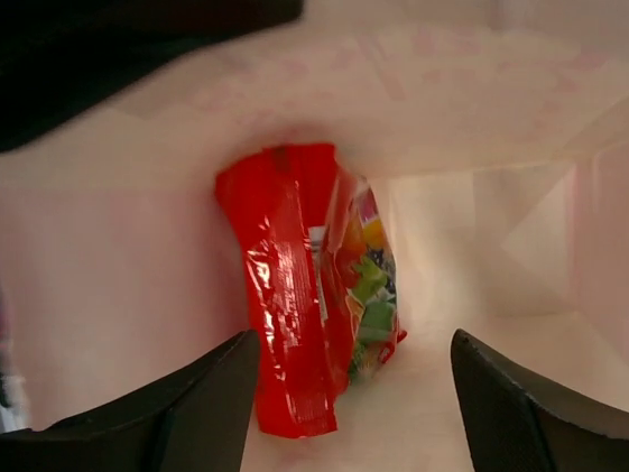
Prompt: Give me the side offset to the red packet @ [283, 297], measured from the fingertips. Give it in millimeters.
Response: 31 millimeters left

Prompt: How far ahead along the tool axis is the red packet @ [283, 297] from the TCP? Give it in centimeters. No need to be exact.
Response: around 3 centimeters

